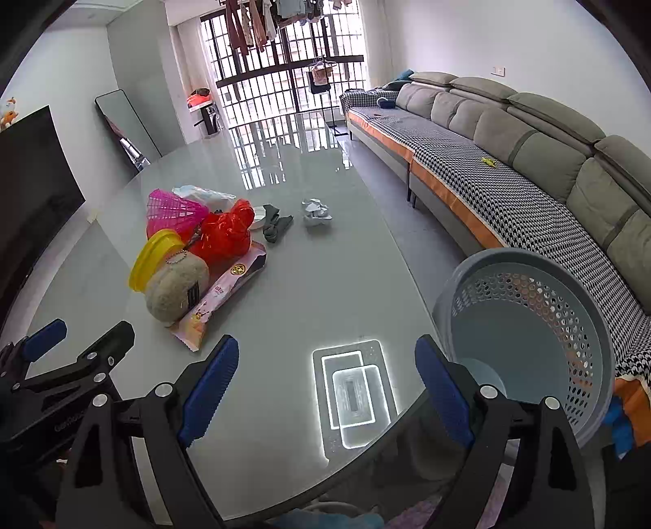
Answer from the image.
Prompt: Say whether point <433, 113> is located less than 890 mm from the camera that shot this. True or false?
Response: False.

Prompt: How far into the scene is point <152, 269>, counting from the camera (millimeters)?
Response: ~179 mm.

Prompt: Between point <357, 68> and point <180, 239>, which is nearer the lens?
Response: Point <180, 239>.

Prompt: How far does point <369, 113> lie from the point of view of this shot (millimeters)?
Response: ~1954 mm.

